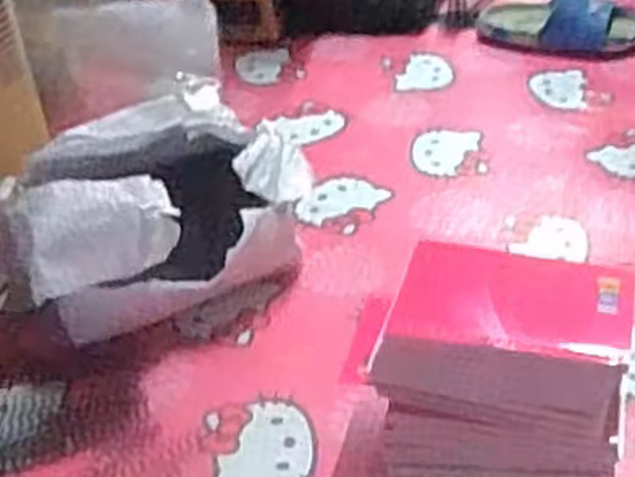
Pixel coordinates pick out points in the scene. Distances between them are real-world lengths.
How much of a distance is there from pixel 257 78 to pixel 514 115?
28.7 centimetres

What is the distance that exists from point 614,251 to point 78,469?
1.440ft

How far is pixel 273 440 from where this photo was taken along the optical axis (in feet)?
2.130

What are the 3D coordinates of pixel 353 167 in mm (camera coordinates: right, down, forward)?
(33, -66, 909)

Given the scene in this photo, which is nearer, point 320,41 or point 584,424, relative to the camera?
point 584,424

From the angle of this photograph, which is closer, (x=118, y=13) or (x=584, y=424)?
(x=584, y=424)

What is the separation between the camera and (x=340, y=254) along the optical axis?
80.2 centimetres

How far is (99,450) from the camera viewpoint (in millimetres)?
653

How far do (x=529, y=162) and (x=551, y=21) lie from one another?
239mm

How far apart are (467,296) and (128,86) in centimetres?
49.3

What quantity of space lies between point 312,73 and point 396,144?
0.575 feet

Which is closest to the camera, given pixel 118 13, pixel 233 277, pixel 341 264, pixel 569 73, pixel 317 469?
pixel 317 469

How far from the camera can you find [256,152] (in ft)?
2.437

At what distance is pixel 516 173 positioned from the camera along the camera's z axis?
2.867 ft

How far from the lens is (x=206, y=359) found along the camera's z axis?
719 millimetres

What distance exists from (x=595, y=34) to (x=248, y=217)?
19.93 inches

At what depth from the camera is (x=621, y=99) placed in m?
0.965

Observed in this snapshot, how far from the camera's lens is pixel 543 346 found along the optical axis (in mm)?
520

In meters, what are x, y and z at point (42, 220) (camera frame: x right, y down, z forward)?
(-0.185, -0.012, 0.675)

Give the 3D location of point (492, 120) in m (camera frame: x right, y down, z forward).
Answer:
(0.171, -0.116, 0.954)

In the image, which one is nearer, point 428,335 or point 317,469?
point 428,335

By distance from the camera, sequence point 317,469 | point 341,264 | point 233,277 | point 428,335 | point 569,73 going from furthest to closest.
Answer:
1. point 569,73
2. point 341,264
3. point 233,277
4. point 317,469
5. point 428,335

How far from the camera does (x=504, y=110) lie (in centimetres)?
96.7
